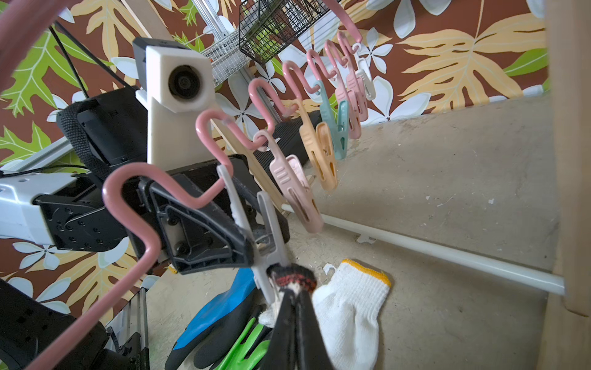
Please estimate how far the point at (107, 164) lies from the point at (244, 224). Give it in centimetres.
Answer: About 18.0 centimetres
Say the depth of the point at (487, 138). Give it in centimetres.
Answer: About 33.3 centimetres
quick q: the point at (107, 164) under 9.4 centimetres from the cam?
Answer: No
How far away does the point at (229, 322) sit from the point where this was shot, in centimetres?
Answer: About 31.5 centimetres
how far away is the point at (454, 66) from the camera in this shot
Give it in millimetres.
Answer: About 414 millimetres
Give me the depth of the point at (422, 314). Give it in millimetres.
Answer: About 220 millimetres
